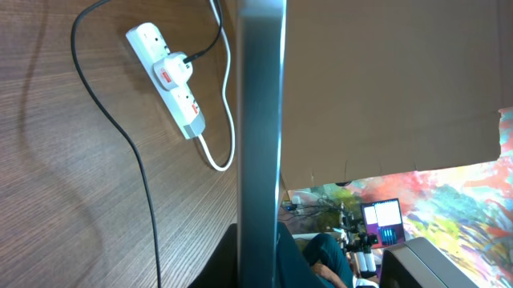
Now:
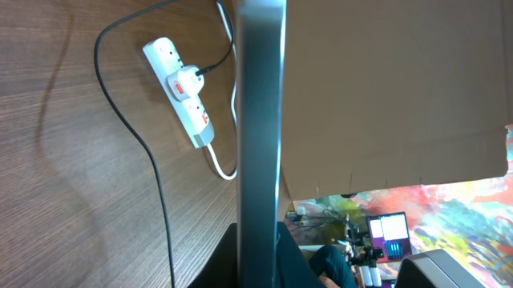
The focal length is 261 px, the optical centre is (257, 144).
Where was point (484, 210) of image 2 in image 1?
[475, 194]
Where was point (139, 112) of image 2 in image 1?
[125, 102]
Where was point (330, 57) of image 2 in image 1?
[323, 43]
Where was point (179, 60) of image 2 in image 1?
[165, 47]
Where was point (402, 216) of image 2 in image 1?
[396, 202]
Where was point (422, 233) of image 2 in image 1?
[414, 218]
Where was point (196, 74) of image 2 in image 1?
[184, 61]
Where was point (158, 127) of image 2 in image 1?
[145, 118]
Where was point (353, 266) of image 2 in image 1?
[348, 253]
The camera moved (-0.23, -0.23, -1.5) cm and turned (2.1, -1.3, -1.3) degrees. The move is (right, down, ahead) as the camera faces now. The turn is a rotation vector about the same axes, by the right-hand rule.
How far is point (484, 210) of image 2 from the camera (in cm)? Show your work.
Same point in image 1: (475, 194)
Lens distortion: small
Without the rotation = (475, 194) rotated by (-2.1, 1.3, 1.3) degrees = (486, 210)
Disparity in x = 486 − 484 = 2 px, too small to triangulate
Estimated depth ≈ 214.0 cm
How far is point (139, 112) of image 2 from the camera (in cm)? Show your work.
Same point in image 1: (125, 102)
Lens distortion: small
Without the rotation = (125, 102) rotated by (-2.1, 1.3, 1.3) degrees = (134, 109)
Disparity in x = 134 − 139 = -5 px, too small to triangulate
Estimated depth ≈ 40.1 cm
